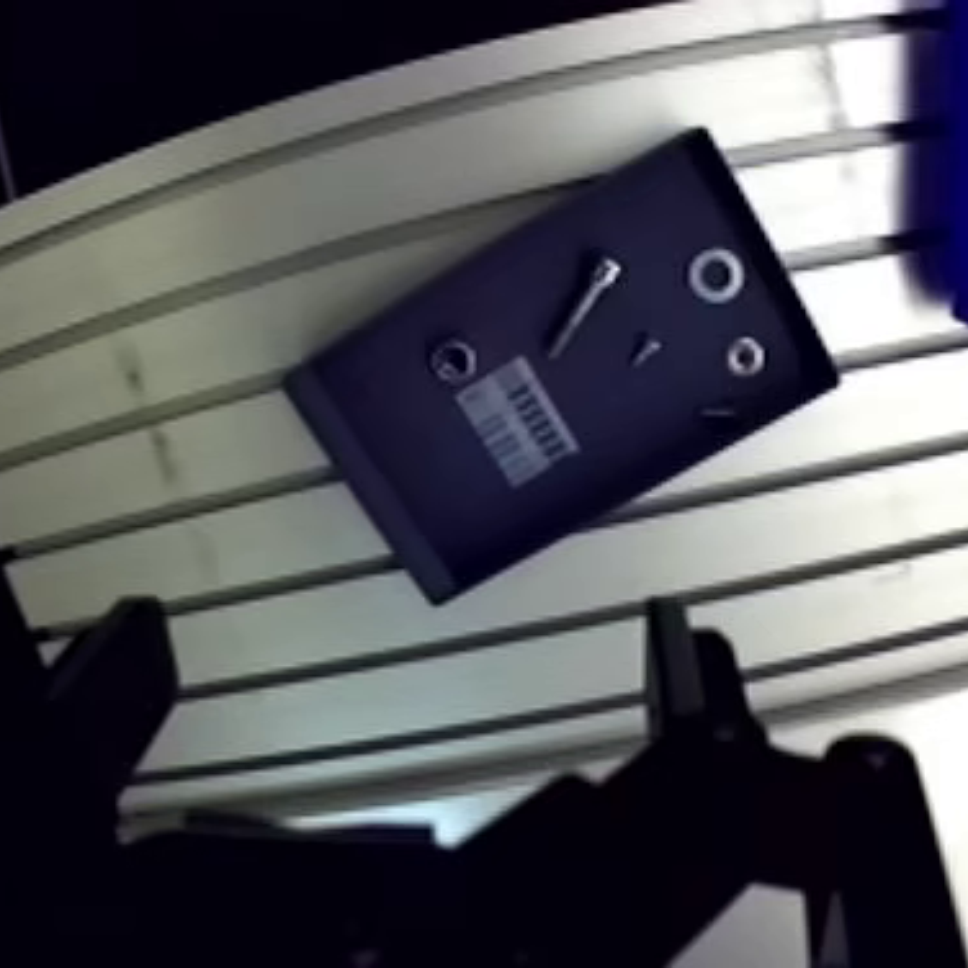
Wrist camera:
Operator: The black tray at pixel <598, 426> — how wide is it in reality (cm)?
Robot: 12.8 cm
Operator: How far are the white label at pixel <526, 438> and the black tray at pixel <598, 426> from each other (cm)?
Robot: 3.3 cm
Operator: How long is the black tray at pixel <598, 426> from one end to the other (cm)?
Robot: 21.0 cm
